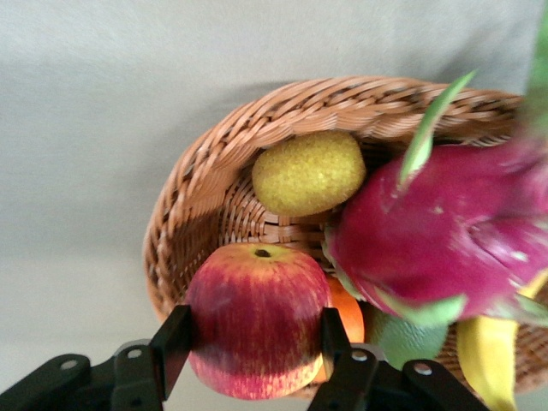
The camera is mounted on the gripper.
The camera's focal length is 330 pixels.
Query: Work out how far the red apple at column 257, row 321 is from the camera's viewpoint.
A) 13 cm B) 7 cm
Result: A) 13 cm
Query: Work out how far the yellow-green fruit at column 308, row 171 is from the camera's viewpoint.
A) 9 cm B) 61 cm C) 17 cm D) 32 cm
Result: C) 17 cm
Query: Work out how far the surface at column 359, row 273 is from the camera's viewpoint.
A) 11 cm B) 19 cm
Result: B) 19 cm
Query: Work out how far the surface at column 418, row 255 is from the camera's viewpoint.
A) 2 cm B) 8 cm C) 4 cm D) 16 cm
Result: D) 16 cm
Query: Work out how far the surface at column 182, row 68 is from the camera's viewpoint.
A) 13 cm B) 21 cm C) 35 cm D) 8 cm
Result: B) 21 cm
